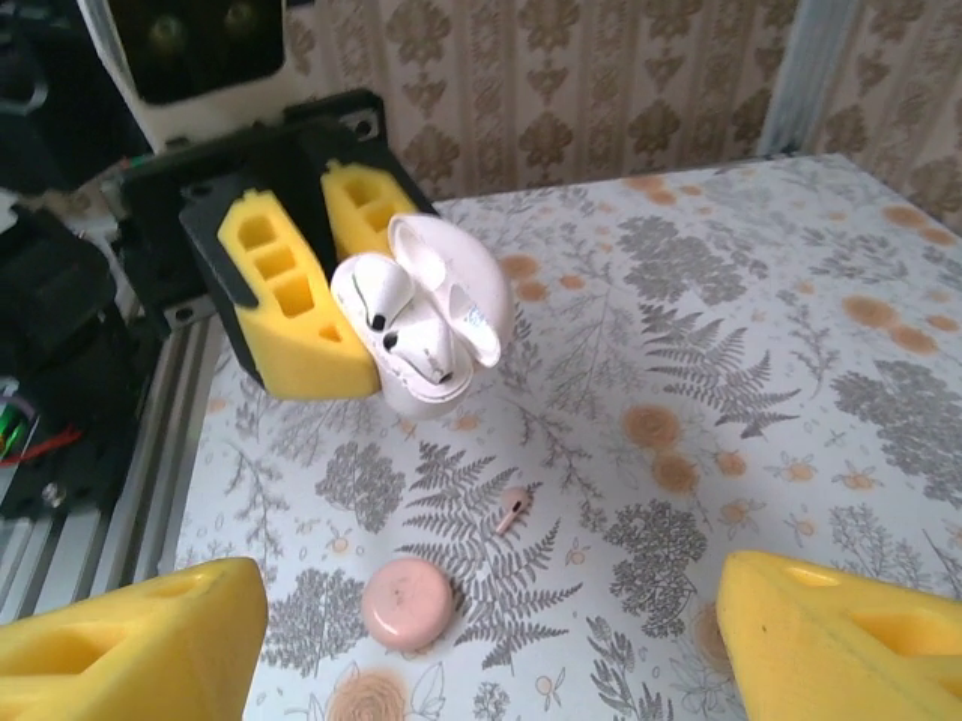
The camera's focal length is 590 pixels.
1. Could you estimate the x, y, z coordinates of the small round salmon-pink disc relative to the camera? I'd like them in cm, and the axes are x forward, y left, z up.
(31.0, 4.0, -13.0)
